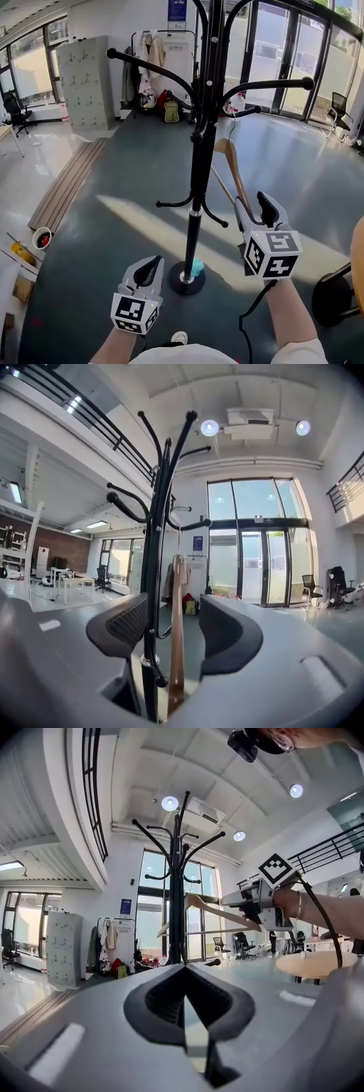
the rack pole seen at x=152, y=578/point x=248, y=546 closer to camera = The rack pole seen at x=152, y=578.
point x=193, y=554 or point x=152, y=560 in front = Point x=152, y=560.
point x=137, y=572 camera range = 10ft.
